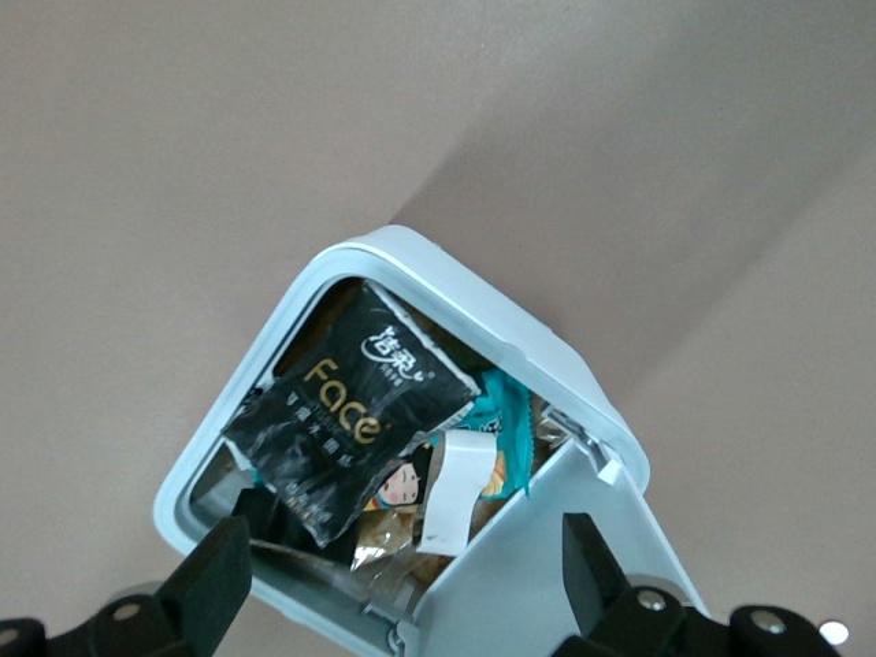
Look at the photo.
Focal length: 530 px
If the gripper moves 50 mm in the direction it points, is it still short of the black snack packet at pixel x=375, y=386, or not? no
Does the end effector need a leftward or rightward shift to align with the black snack packet at pixel x=375, y=386? left
What's the vertical misalignment between the gripper heading and the black snack packet at pixel x=375, y=386, seen in the wrist cam? up by 37 mm
